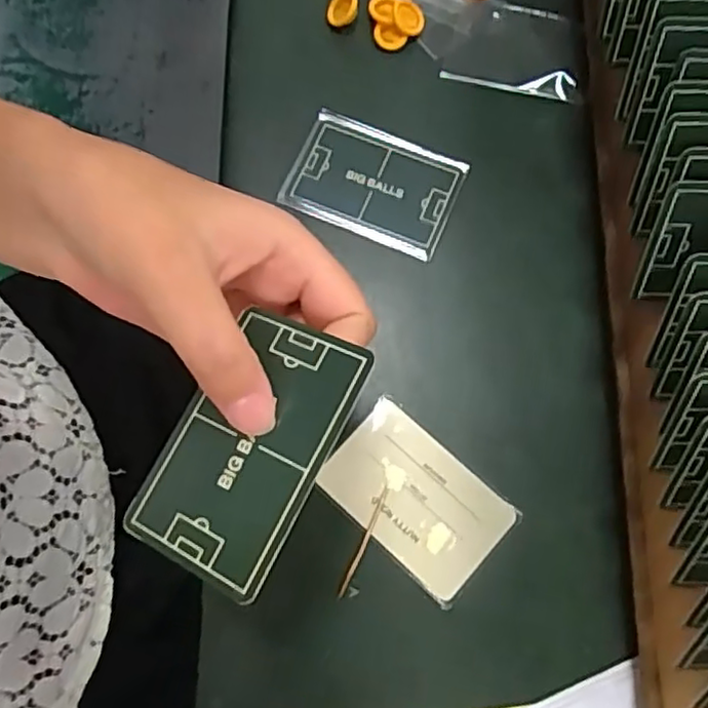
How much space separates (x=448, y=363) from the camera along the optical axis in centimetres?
34.4

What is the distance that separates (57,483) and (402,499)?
0.22m

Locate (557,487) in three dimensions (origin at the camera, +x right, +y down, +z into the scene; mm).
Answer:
(98, 64, 323)

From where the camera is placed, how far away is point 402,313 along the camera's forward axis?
34.6 centimetres

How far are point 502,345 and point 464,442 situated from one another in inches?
2.21

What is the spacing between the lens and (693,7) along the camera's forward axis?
265 mm

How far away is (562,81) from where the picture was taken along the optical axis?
14.63 inches

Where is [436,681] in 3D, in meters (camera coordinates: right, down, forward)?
(0.037, 0.147, 0.301)

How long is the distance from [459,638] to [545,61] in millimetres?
311

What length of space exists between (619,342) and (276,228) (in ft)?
0.57

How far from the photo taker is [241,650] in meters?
0.31

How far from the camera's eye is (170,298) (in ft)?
0.66

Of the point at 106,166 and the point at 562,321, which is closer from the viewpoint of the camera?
the point at 106,166

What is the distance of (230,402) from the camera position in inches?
8.21

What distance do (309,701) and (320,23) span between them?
1.177 feet

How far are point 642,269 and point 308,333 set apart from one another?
14.2 centimetres

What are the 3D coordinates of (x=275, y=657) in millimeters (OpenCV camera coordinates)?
(-36, 139, 309)

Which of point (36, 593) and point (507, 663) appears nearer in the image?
point (507, 663)

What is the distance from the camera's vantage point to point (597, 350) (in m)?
0.35

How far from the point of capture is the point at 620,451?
31.6 centimetres

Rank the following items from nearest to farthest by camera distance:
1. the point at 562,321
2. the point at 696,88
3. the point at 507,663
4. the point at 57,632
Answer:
the point at 696,88 → the point at 507,663 → the point at 562,321 → the point at 57,632

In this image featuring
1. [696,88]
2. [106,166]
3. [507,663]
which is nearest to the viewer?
[106,166]
